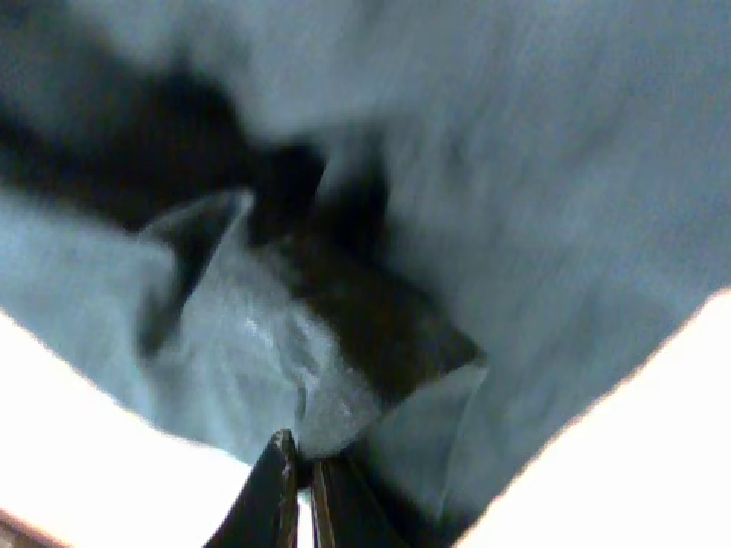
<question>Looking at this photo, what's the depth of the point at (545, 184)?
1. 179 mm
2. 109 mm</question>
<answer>2</answer>
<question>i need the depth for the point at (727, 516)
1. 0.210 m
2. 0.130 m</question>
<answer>2</answer>
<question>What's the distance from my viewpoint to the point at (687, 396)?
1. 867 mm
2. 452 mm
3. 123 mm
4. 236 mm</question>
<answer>3</answer>
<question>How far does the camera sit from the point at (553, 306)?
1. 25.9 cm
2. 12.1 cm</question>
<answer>2</answer>
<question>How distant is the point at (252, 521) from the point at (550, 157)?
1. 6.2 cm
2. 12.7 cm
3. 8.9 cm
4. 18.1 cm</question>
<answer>3</answer>
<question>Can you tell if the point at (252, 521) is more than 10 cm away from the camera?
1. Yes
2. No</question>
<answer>2</answer>
